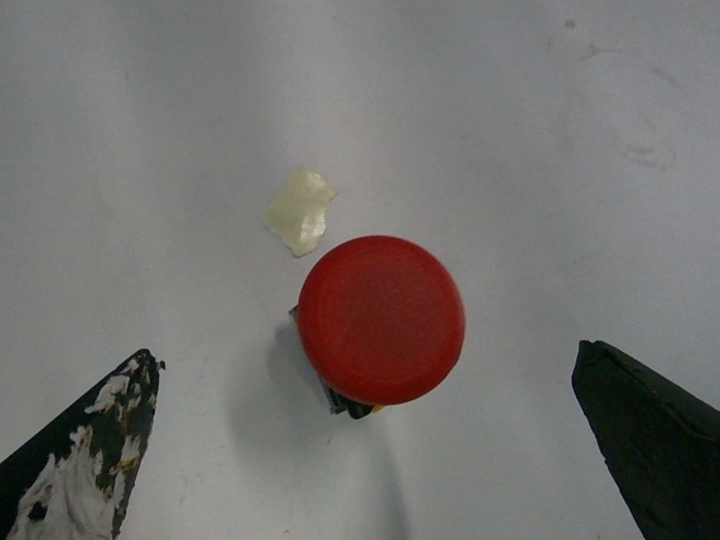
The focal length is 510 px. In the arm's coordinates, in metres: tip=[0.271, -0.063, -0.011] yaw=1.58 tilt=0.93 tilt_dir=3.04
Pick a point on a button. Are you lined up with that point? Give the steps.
Button: pixel (381, 319)
Going straight down, the gripper lands at: (366, 373)
Error right in the picture ≈ 0.004 m
Error up in the picture ≈ 0.011 m
Picture right, in the arm's axes = (cos(yaw), sin(yaw)) = (cos(1.58), sin(1.58)) = (-0.009, 1.000)
Picture up, in the arm's axes = (-sin(yaw), cos(yaw)) = (-1.000, -0.009)
Move = error right · picture right + error up · picture up = 0.004 · (-0.009, 1.000) + 0.011 · (-1.000, -0.009) = (-0.011, 0.004) m
New position = tip + move = (0.271, -0.063) + (-0.011, 0.004) = (0.260, -0.059) m
Length of the move = √((-0.011)² + 0.004²) = 0.012 m
Lined up (within 0.02 m)? 0.012 < 0.02, so yes
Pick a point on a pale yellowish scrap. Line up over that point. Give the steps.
Pale yellowish scrap: pixel (300, 211)
Going straight down, the gripper lands at: (366, 373)
Error right in the picture ≈ -0.008 m
Error up in the picture ≈ 0.071 m
Picture right, in the arm's axes = (cos(yaw), sin(yaw)) = (cos(1.58), sin(1.58)) = (-0.009, 1.000)
Picture up, in the arm's axes = (-sin(yaw), cos(yaw)) = (-1.000, -0.009)
Move = error right · picture right + error up · picture up = -0.008 · (-0.009, 1.000) + 0.071 · (-1.000, -0.009) = (-0.071, -0.009) m
New position = tip + move = (0.271, -0.063) + (-0.071, -0.009) = (0.200, -0.072) m
Length of the move = √((-0.071)² + (-0.009)²) = 0.072 m
Already lined up (within 0.02 m)? 0.072 ≥ 0.02, so no
